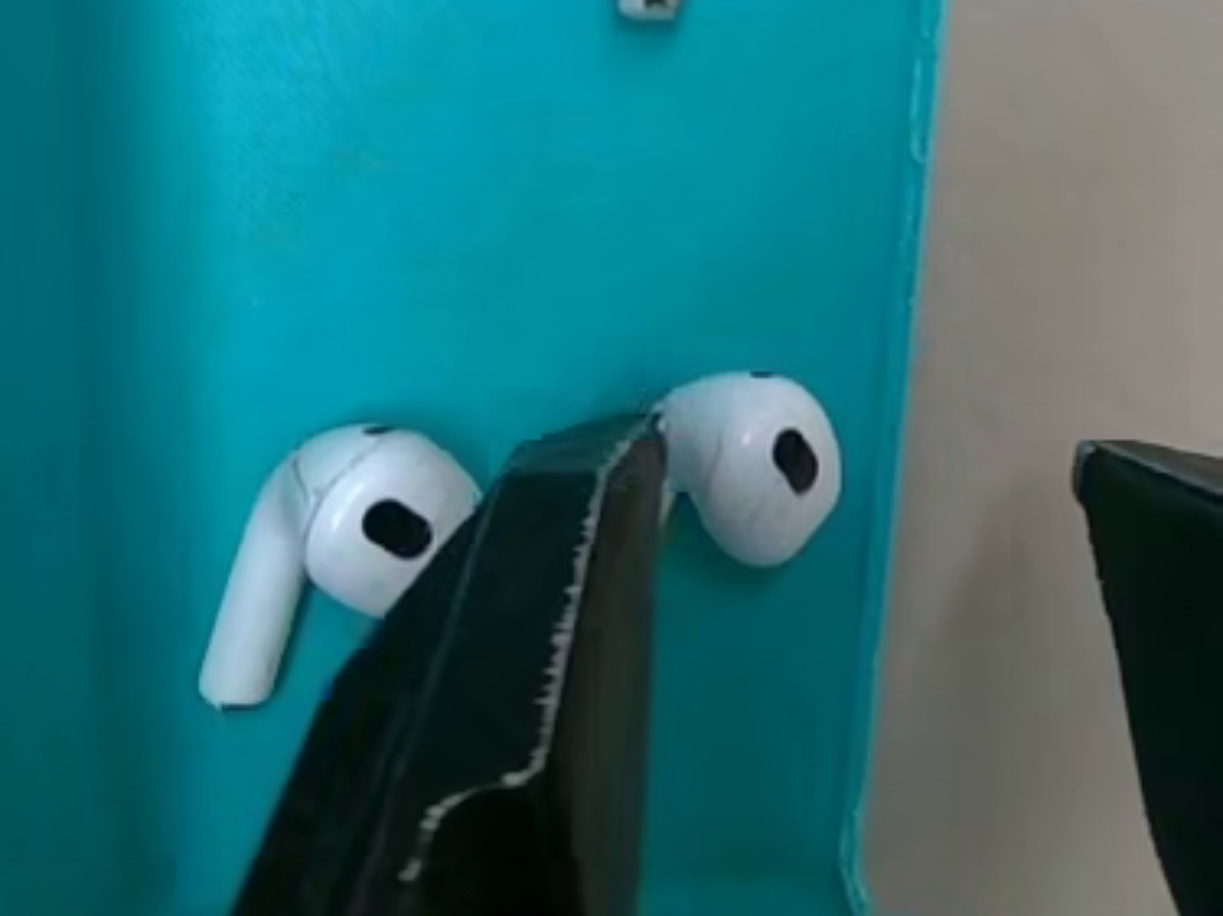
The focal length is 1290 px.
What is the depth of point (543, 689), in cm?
6.4
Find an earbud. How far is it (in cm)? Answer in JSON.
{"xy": [751, 461], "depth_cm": 11.2}
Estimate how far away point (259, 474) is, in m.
0.12
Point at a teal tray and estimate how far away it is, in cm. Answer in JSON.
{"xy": [151, 197], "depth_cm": 10.8}
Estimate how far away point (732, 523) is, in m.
0.11
